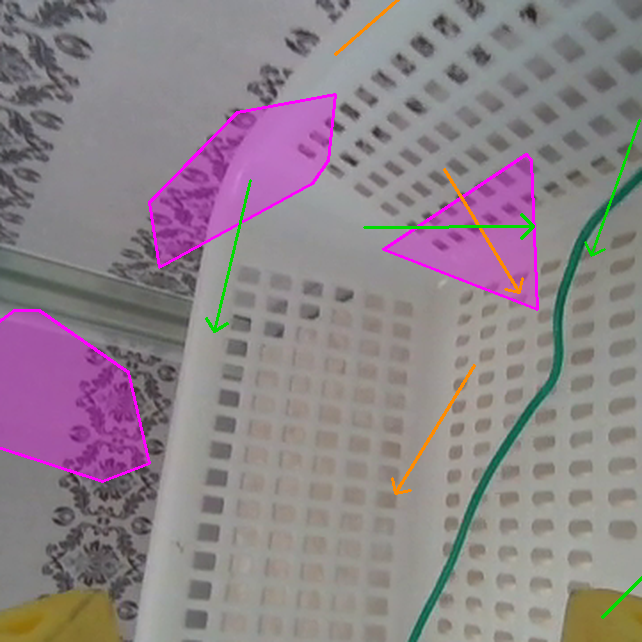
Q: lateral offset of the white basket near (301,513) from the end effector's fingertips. left by 14mm
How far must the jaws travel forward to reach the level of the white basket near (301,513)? 155mm
